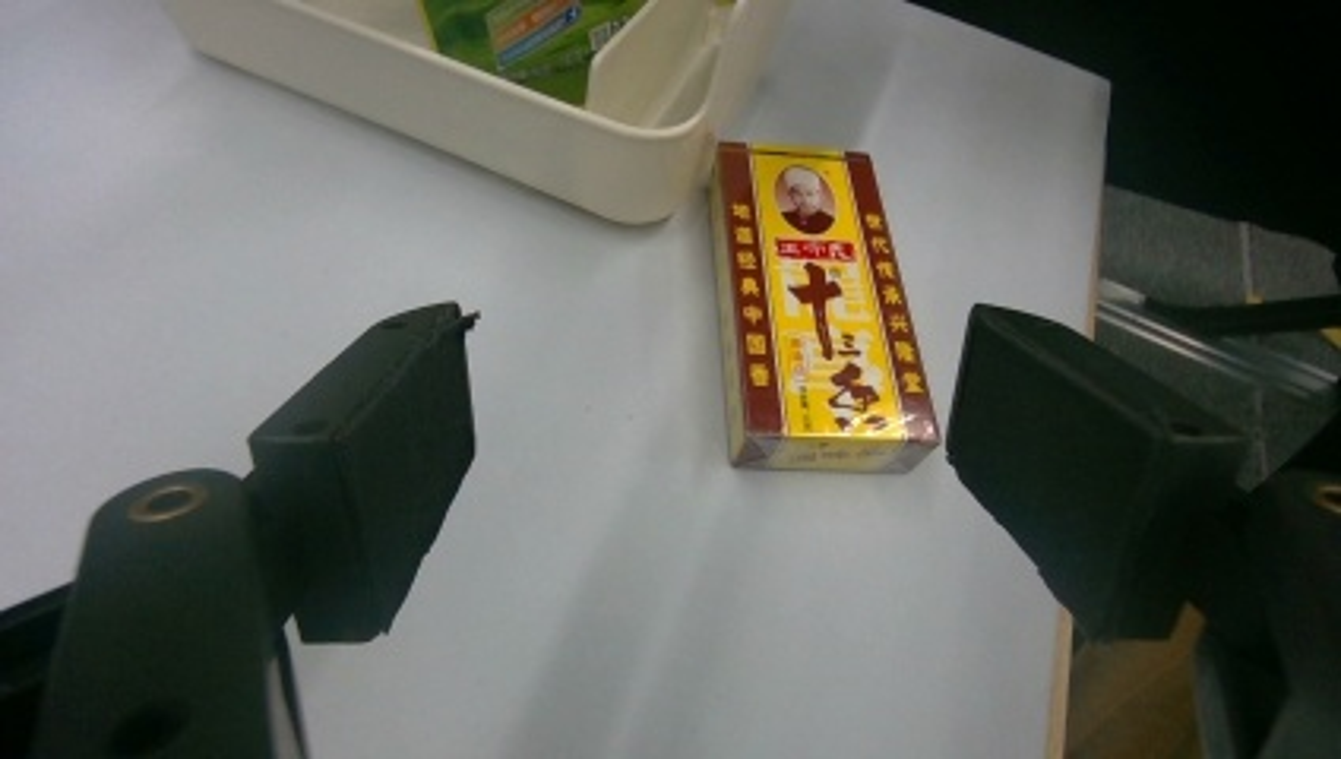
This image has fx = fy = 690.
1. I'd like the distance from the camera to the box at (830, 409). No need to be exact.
The range from the camera to the box at (830, 409) is 20 cm.
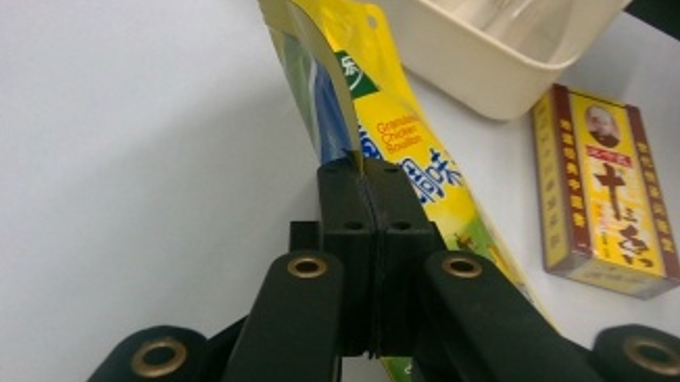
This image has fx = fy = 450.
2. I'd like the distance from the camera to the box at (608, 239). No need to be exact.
The range from the camera to the box at (608, 239) is 22 cm.
